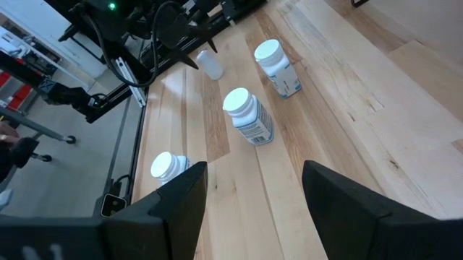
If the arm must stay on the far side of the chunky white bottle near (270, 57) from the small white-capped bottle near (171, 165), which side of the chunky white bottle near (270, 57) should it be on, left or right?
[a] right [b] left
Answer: a
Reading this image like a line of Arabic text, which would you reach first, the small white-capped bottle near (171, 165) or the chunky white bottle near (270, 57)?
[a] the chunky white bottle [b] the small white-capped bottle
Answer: a
